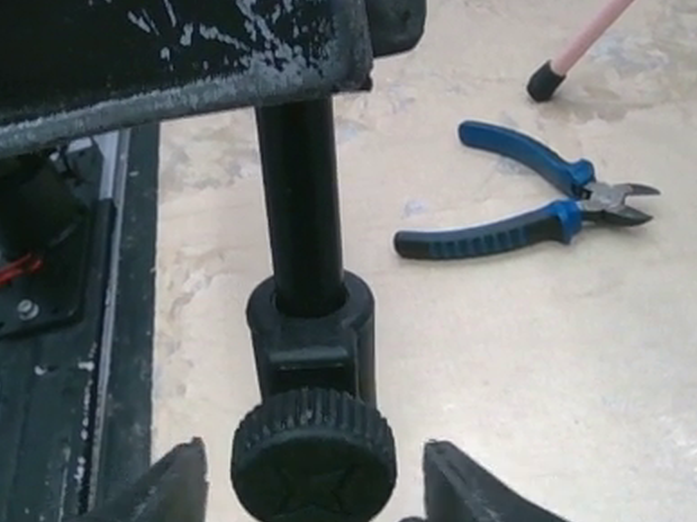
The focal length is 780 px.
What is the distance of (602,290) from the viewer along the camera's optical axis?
1.421 ft

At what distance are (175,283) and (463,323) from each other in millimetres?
199

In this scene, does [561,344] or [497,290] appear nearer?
[561,344]

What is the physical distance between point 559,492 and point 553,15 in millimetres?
426

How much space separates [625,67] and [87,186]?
1.376ft

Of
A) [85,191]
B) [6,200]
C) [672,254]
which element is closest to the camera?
[672,254]

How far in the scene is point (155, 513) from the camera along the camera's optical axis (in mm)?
98

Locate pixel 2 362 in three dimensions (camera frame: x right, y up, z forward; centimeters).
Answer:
(-22.4, -6.6, 49.8)

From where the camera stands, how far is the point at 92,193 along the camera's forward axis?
0.612 m

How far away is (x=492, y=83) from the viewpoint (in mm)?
597

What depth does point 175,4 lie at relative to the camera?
0.287 feet

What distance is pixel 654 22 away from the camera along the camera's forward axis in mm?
602

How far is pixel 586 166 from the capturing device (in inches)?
18.77

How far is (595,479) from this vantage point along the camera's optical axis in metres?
0.359

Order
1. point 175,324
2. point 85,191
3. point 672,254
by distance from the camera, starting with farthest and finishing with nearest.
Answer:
point 85,191, point 175,324, point 672,254

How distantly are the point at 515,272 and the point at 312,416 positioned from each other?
0.372 metres

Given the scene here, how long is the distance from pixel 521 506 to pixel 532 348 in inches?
12.98

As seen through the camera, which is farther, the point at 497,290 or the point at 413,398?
the point at 497,290

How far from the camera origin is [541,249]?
1.527ft

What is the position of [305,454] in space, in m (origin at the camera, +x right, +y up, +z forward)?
(-0.006, -0.025, 0.100)

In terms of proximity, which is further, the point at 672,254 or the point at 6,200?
the point at 6,200

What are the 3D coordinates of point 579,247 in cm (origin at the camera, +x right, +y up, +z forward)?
(13.4, 0.8, 46.0)

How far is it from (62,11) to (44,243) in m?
0.499
